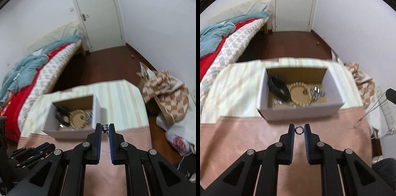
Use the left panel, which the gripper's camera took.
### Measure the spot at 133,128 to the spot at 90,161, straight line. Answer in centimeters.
22.3

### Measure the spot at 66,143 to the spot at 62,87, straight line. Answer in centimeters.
118.6

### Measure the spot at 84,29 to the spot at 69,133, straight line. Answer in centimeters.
222.1

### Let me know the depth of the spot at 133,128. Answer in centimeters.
25.0

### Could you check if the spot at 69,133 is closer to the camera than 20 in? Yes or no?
yes

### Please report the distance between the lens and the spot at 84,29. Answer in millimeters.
1691

